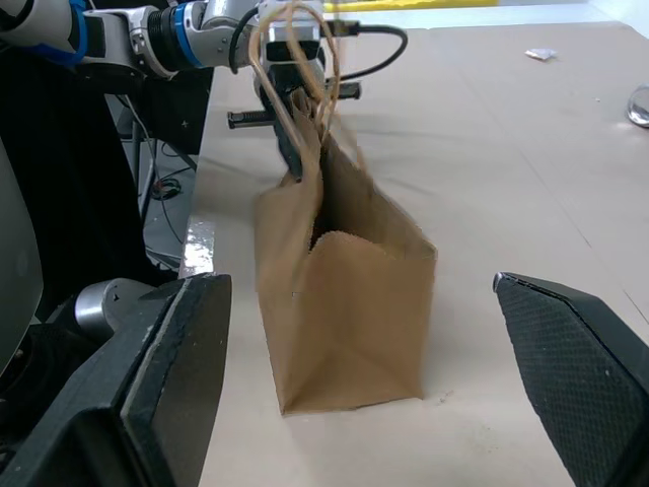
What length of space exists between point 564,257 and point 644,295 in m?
0.063

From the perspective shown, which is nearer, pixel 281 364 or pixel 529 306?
pixel 529 306

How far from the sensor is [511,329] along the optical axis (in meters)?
0.096

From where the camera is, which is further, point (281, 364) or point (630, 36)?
point (630, 36)

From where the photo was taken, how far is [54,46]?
0.328m

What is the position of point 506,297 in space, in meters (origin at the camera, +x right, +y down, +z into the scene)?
(0.046, 0.013, 0.098)

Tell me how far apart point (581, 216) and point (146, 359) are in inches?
16.90

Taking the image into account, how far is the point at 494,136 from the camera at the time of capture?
482 mm

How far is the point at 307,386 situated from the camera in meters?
0.242

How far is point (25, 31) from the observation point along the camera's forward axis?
0.984 feet

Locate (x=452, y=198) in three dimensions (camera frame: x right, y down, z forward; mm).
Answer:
(135, -46, 403)

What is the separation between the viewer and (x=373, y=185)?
22.4 cm

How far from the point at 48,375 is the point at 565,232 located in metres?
0.462

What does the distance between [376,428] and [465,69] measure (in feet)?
1.824

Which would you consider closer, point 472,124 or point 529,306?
point 529,306

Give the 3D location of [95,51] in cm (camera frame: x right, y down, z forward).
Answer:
(-20.4, -17.6, 36.0)

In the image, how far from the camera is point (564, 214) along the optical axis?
386 mm

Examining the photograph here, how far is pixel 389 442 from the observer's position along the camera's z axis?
245 millimetres

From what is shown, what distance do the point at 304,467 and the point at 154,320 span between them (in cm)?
20.8

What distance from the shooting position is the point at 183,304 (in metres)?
0.075

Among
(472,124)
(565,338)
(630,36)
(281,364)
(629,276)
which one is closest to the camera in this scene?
(565,338)

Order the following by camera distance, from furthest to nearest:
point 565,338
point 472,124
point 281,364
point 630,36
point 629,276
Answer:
point 630,36
point 472,124
point 629,276
point 281,364
point 565,338

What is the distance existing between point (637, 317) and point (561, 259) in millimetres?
69
